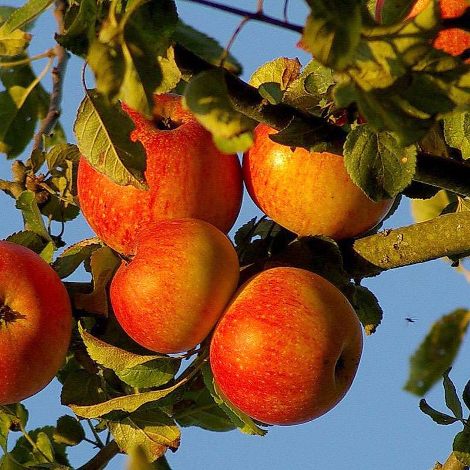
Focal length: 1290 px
### Please tell me the depth of the ripe apple @ (166, 177) as seen from the camera. [millimeters] Roughly is fine.
roughly 590 millimetres

### Need depth of the spot at (269, 198) from the camera. [millimeters] Roughly is fine.
roughly 589 millimetres

### Say whether the spot at (264, 311) is located less than 400 millimetres from the camera that shot this. (yes/no)
no

### So how far away from us is the spot at (315, 326) in this picture in millimeters? Roughly is fine.
roughly 548 millimetres

